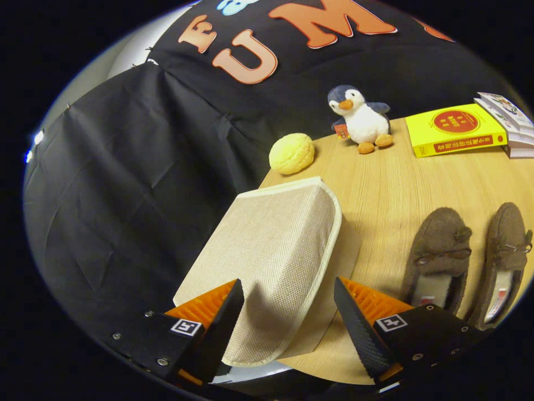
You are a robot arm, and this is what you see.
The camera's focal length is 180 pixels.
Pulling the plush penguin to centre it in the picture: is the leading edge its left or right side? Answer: left
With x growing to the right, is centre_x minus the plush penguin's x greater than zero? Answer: no
